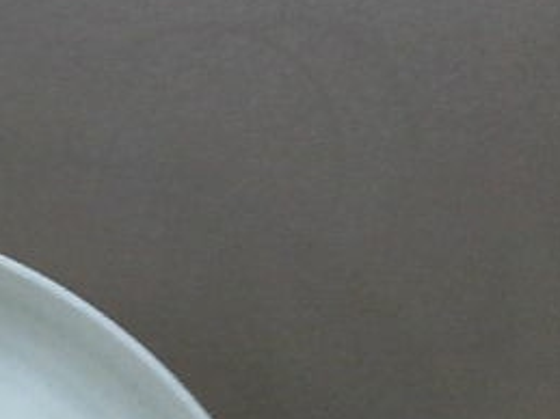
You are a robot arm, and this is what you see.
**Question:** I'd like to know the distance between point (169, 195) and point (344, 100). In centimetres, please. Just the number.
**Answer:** 4.2

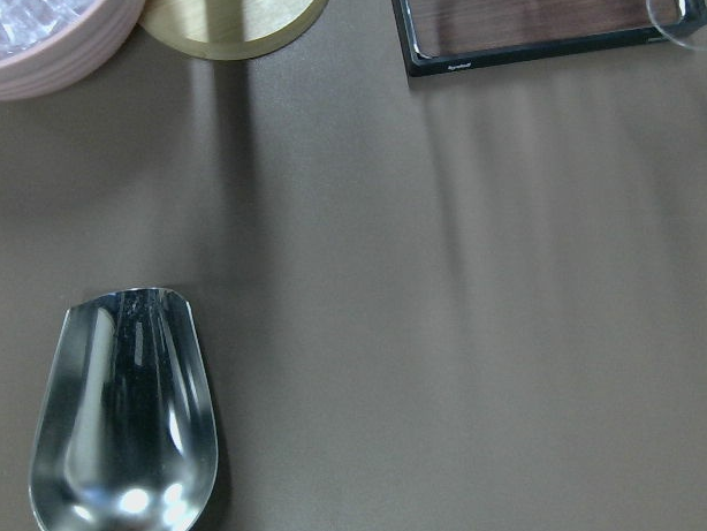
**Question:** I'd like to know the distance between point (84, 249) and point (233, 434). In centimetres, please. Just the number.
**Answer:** 14.7

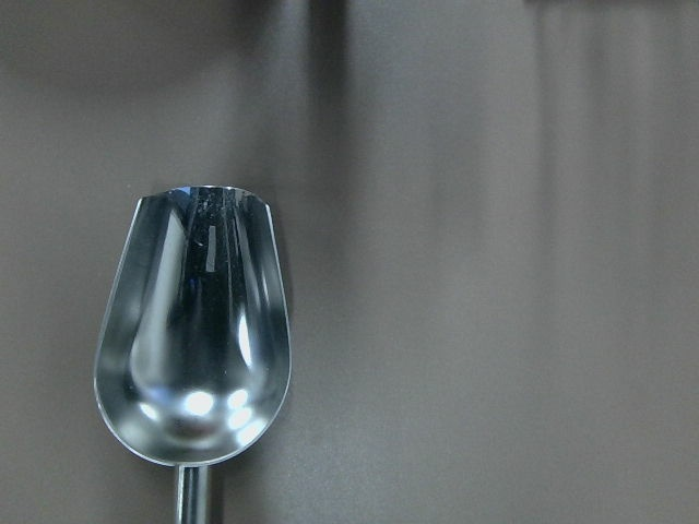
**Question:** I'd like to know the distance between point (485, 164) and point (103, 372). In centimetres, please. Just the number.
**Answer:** 24.0

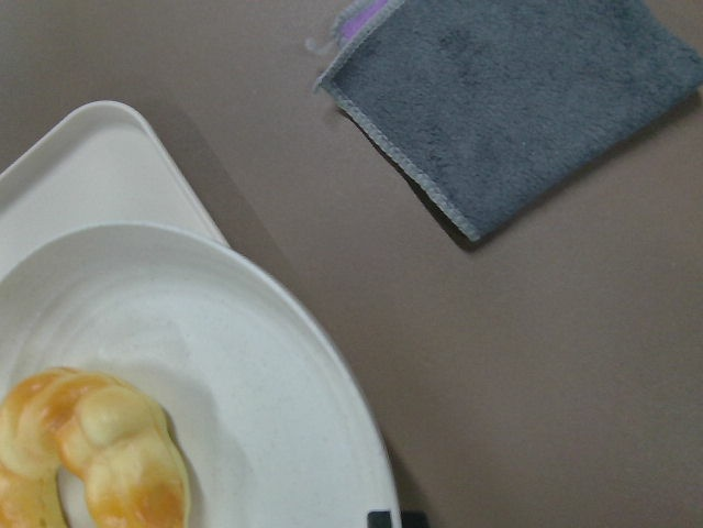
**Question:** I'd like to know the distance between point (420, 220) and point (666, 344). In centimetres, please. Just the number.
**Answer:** 12.0

